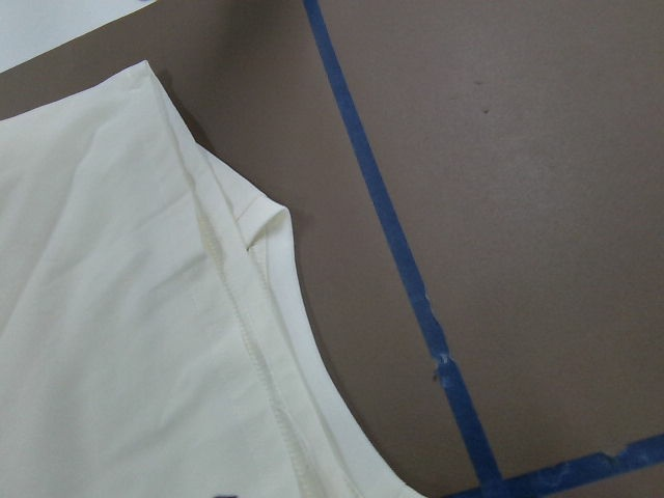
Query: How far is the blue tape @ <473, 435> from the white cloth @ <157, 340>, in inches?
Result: 6.9 in
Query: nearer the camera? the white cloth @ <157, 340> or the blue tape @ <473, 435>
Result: the blue tape
